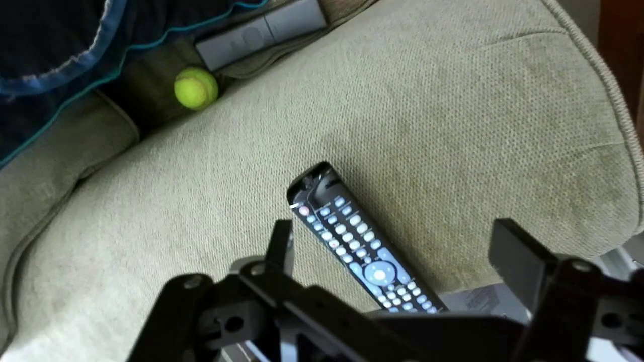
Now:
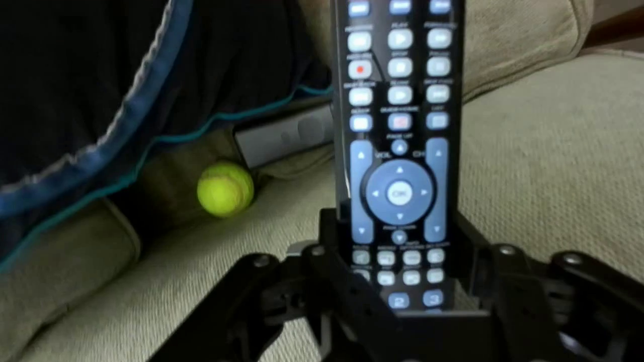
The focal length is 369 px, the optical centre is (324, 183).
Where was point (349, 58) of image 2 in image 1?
out of view
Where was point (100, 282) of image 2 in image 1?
[113, 154]
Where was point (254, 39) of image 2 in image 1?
out of view
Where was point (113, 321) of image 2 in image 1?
[122, 170]
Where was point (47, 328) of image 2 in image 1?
[83, 180]
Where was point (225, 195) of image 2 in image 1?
[194, 92]
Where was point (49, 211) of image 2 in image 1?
[68, 92]
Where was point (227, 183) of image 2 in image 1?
[194, 83]
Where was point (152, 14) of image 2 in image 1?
out of view
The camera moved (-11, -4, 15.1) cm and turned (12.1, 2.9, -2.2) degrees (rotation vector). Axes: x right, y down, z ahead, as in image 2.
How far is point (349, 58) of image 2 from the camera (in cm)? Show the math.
In image 1: out of view, so can't triangulate
Depth by eye ~ 13.3 cm
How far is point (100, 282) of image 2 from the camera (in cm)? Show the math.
In image 1: (113, 154)
Lens distortion: small
Without the rotation = (113, 154) rotated by (-12.1, -2.9, 2.2) degrees = (86, 224)
Parallax in y = 224 - 282 = -58 px
Pixels from centre = 224 - 183 = 41 px
Depth = (focal length * move down - pixels from centre * move ahead) / parallax = (369 * (-4) - 41 * 15.1) / (-58) = (-1476 - 619.1) / (-58) = -2095.1 / (-58) = 36.1 cm
